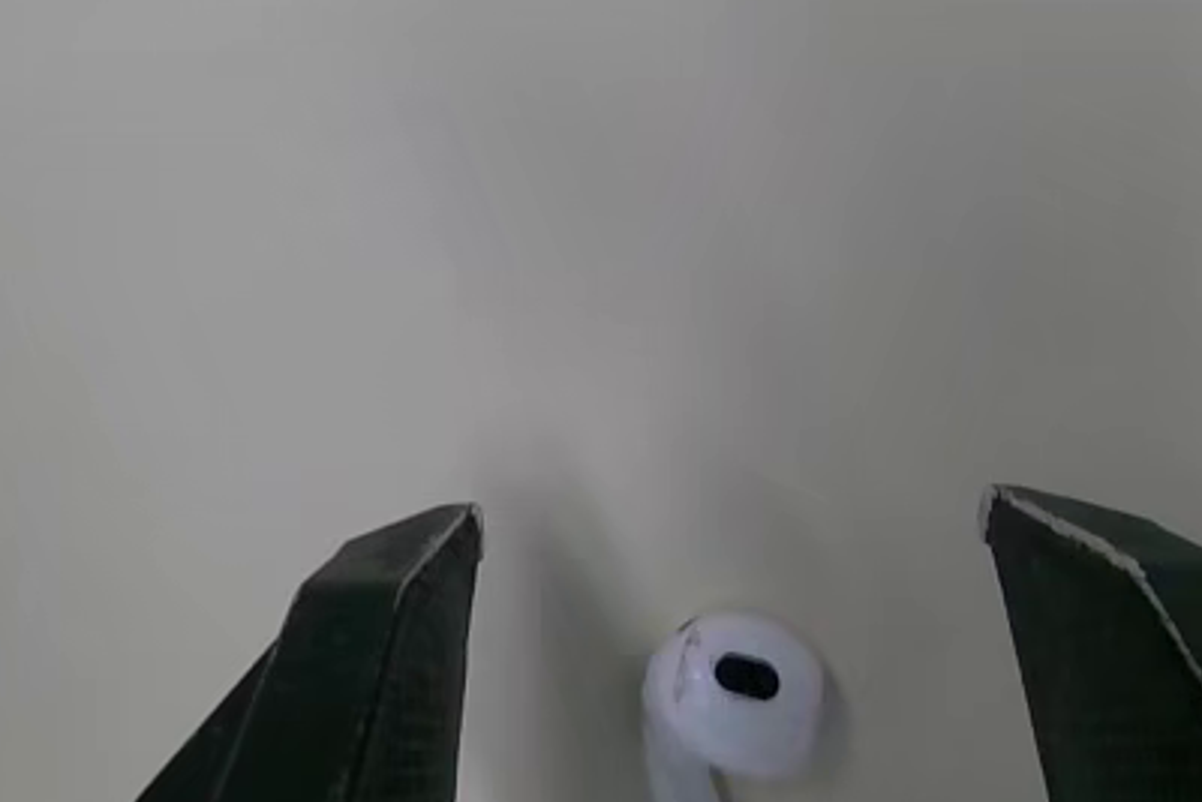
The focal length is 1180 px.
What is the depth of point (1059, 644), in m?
0.087
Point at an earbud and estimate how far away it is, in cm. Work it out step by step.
Pixel: (734, 686)
Edge pixels: (647, 765), (803, 765)
Size in pixels = 803 - 647 = 156 px
Physical size ≈ 1.6 cm
Depth = focal length × physical size / size in pixels = 1180 × 1.6 / 156 = 12.1 cm
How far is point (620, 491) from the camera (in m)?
0.120
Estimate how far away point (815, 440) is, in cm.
11.9
